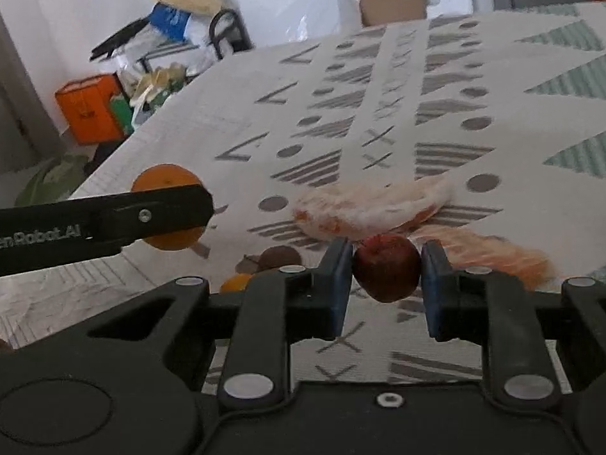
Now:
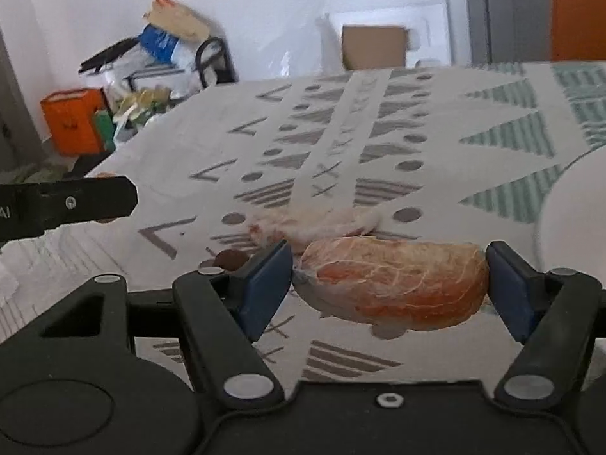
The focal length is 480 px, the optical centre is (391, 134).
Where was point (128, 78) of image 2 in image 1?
[142, 59]
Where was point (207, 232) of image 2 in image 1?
[242, 222]
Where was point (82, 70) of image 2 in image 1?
[94, 57]
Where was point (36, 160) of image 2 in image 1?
[56, 154]
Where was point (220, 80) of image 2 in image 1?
[237, 50]
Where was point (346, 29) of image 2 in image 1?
out of view
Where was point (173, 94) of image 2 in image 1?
[189, 71]
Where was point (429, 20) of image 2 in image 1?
out of view
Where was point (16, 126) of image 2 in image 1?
[32, 122]
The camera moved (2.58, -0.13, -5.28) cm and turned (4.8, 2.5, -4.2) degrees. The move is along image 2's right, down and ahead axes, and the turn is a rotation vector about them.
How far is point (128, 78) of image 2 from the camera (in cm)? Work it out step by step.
Match in image 1: (142, 59)
Lens distortion: too large to triangulate
Depth by eye ≈ 190.7 cm
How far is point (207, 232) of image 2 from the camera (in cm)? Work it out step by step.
Match in image 1: (242, 222)
Lens distortion: too large to triangulate
Depth by eye ≈ 31.4 cm
